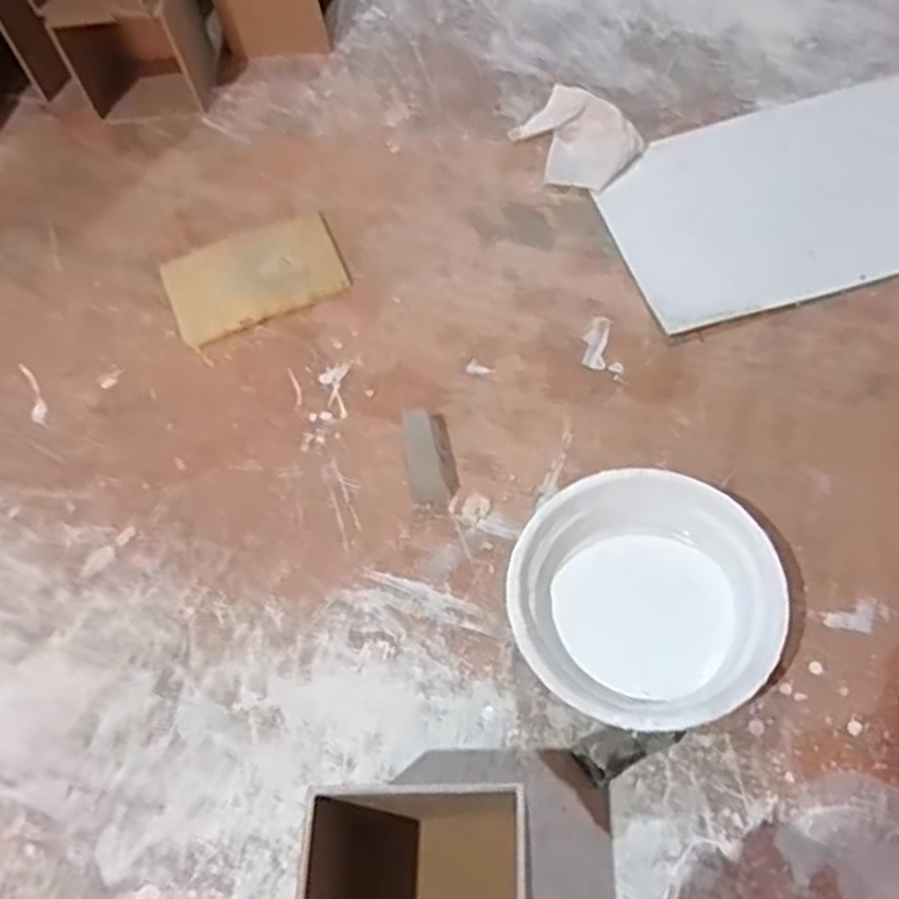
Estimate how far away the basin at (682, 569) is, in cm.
54.4
